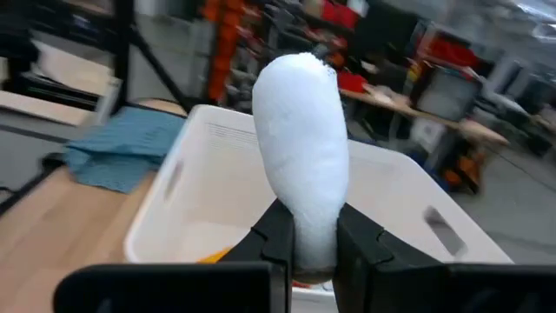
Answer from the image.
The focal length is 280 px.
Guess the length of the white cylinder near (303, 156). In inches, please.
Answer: 2.8 inches.
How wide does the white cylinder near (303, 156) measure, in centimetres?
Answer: 2.8 centimetres.
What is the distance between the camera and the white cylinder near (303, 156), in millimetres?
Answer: 88 millimetres.
